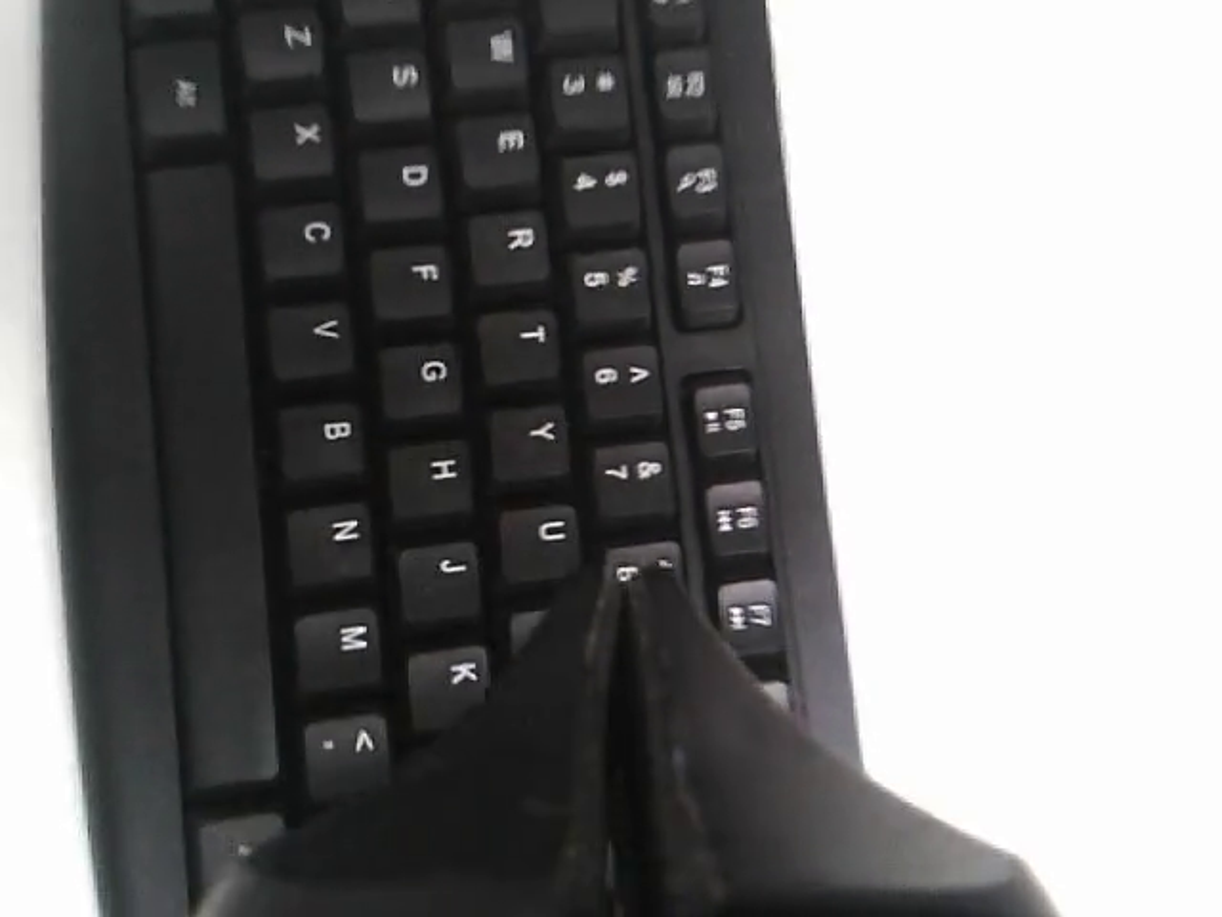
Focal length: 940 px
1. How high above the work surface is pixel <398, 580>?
about 2.0 centimeters
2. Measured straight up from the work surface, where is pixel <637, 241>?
about 1.7 centimeters
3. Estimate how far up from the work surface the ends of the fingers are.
about 7.3 centimeters
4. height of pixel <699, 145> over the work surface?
about 2.0 centimeters
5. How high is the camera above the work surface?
about 19.3 centimeters
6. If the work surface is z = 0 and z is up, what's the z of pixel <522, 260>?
about 1.8 centimeters
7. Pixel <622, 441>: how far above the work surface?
about 1.9 centimeters
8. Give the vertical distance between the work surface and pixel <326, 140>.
about 1.6 centimeters
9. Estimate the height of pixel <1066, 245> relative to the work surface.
about 0.0 centimeters
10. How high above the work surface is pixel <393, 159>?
about 1.7 centimeters
